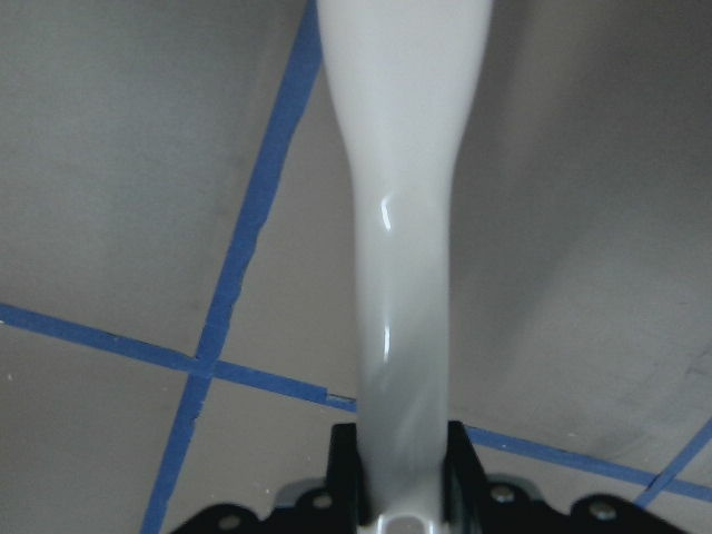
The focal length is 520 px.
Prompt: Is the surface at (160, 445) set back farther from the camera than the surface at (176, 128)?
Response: yes

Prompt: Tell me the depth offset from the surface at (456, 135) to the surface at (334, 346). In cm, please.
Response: about 9.7 cm

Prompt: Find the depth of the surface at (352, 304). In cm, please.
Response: about 20.9 cm

